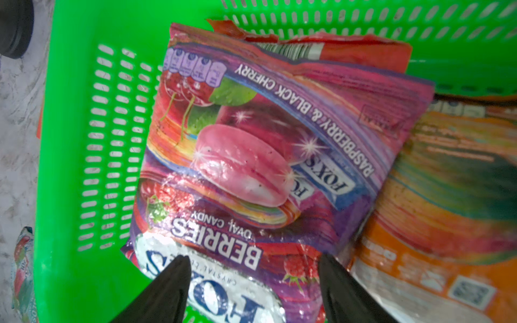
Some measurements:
Question: Were the red candy bag at pixel <363, 53> exchanged with an item placed at the very middle of the picture, in which direction, left or right, would the red candy bag at pixel <363, 53> be carried?
Answer: Left.

Question: If a spotlight crossed the photo starting at the left edge, would it light the red candy bag at pixel <363, 53> before or after lighting the centre?
Answer: After.

